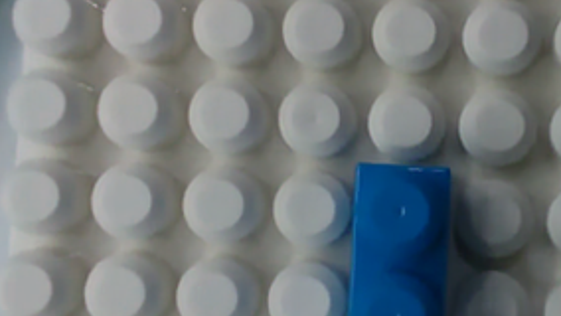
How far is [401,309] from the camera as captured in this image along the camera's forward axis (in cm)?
26.1

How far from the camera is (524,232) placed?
295 millimetres

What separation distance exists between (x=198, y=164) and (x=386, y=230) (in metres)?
0.087

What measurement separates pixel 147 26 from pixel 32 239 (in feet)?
0.281

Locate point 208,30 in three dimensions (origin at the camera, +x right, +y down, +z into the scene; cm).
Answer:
(-2.5, -4.4, 31.8)

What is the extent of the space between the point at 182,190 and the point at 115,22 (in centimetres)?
6.3

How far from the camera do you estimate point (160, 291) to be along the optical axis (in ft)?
1.040

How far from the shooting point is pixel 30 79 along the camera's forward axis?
324mm

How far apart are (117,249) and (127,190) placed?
0.023 meters

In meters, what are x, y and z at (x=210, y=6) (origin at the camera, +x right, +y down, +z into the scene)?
(-0.024, -0.053, 0.318)

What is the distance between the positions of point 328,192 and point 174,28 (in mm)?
80

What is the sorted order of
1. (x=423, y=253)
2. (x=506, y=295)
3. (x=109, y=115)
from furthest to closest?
(x=109, y=115) → (x=506, y=295) → (x=423, y=253)

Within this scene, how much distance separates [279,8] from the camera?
0.321m

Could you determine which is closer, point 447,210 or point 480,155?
point 447,210

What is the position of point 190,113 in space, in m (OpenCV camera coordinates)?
(-0.031, -0.016, 0.319)

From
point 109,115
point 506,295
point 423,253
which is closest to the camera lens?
point 423,253

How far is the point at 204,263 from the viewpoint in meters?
0.314

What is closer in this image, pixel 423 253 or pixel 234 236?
pixel 423 253

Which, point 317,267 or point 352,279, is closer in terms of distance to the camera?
point 352,279

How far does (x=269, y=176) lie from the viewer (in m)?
0.319

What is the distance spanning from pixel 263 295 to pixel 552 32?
0.446 feet

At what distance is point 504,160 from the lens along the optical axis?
11.74 inches

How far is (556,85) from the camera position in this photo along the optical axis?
30.1cm
